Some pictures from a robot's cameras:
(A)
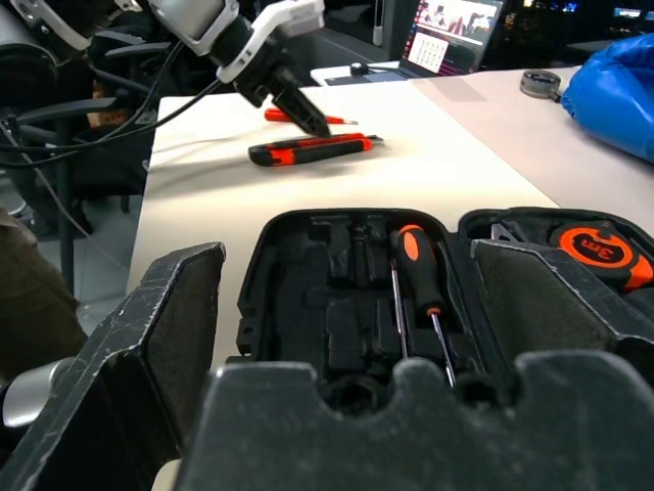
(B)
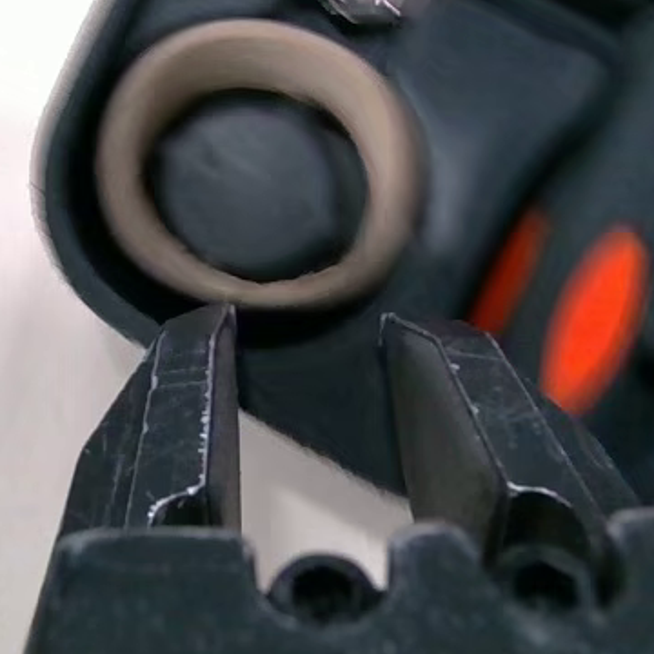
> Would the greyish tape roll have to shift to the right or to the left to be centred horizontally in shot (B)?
right
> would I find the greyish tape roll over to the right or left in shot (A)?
right
